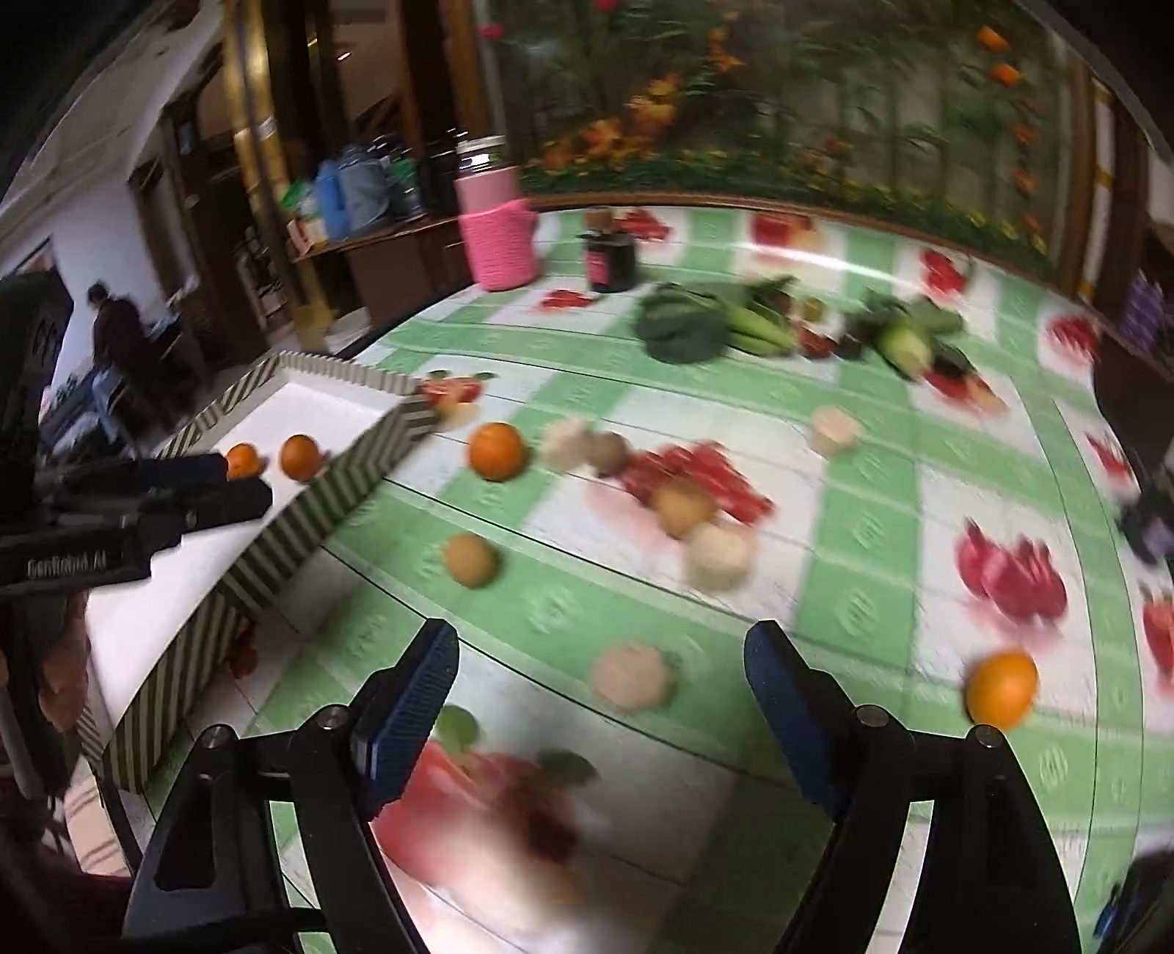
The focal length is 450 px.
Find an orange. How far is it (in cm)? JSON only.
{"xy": [497, 450], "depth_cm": 23.6}
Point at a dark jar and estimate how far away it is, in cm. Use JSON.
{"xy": [610, 257], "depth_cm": 40.8}
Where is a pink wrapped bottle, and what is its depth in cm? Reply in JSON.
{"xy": [500, 235], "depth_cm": 42.7}
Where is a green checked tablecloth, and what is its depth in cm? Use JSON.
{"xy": [866, 529], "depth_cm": 19.9}
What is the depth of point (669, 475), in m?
0.238
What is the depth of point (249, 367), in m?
2.691
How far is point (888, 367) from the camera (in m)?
0.304
